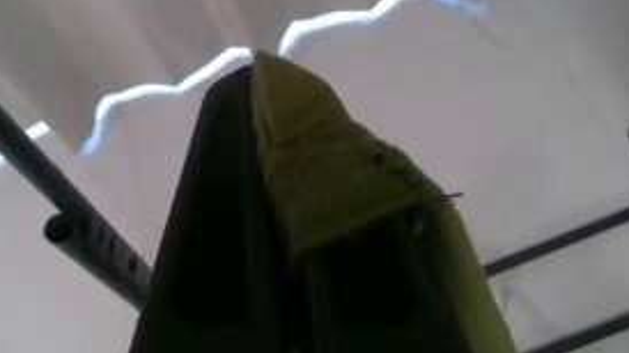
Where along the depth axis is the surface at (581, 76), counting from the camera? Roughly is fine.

1.4 metres.

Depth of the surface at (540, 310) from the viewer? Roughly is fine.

1.2 metres.

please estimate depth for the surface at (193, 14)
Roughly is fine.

1.3 metres.

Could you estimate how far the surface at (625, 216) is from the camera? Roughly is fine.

1.2 metres.

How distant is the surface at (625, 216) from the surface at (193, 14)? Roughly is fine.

0.8 metres.

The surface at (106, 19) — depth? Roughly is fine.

1.3 metres.

